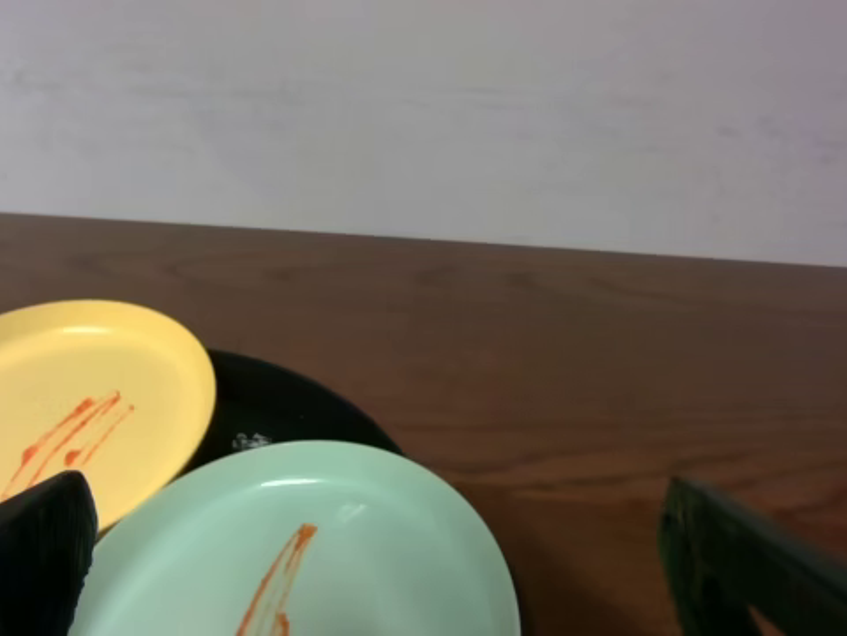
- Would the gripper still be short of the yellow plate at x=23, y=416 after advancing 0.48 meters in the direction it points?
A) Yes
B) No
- B)
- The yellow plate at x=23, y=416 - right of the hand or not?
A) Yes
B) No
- B)
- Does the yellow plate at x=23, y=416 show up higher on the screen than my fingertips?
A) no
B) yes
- B)
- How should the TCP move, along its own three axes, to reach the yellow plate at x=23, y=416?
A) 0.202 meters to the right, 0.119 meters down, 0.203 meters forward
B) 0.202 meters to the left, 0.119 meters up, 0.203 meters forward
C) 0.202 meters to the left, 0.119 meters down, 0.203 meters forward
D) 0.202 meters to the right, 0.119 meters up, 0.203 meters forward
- C)
